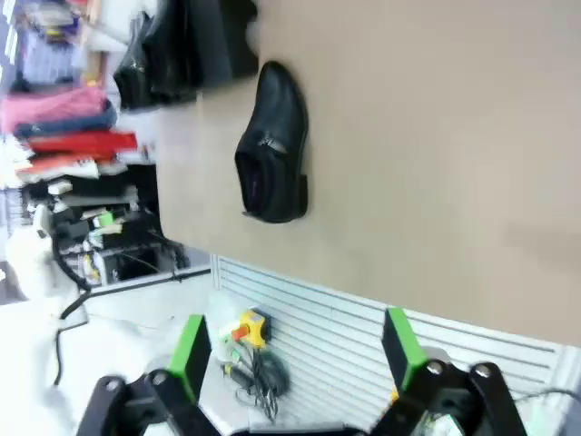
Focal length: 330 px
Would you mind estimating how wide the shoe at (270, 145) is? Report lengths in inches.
4
